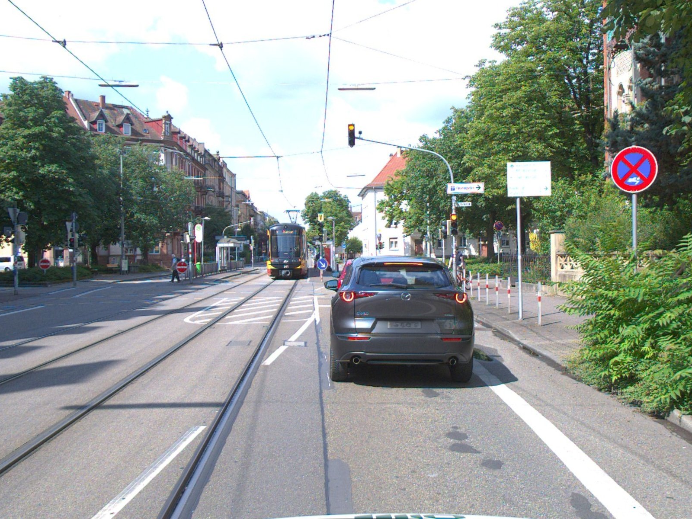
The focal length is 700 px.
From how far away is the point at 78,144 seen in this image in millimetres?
55710

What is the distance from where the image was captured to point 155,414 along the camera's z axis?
696cm

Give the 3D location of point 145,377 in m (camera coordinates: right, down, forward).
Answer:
(-2.59, 1.45, 9.11)

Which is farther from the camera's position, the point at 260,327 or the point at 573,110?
the point at 573,110

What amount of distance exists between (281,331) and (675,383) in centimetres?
850

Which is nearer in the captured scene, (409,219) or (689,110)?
(689,110)

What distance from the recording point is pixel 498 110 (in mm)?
36358

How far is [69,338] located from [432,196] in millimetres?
36358

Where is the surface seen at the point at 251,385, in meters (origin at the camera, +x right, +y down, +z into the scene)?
(-1.11, 1.42, 8.30)

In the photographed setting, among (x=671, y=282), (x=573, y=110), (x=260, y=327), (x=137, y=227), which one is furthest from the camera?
(x=137, y=227)

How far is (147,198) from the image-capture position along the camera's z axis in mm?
66274

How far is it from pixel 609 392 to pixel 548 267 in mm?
17353

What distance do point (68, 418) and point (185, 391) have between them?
1455mm

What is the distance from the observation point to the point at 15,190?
153 feet

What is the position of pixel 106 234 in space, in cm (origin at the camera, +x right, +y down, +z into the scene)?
(-2254, -223, 6667)

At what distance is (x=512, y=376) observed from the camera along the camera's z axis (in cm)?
941

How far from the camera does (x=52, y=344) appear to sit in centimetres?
1300

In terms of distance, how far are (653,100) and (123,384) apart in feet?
34.6

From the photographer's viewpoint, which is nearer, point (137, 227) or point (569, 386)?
point (569, 386)

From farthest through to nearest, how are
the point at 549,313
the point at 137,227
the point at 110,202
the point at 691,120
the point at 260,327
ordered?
the point at 137,227, the point at 110,202, the point at 549,313, the point at 260,327, the point at 691,120

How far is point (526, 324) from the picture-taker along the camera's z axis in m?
15.1

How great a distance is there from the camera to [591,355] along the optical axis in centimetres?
808

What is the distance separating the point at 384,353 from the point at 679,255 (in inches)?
131
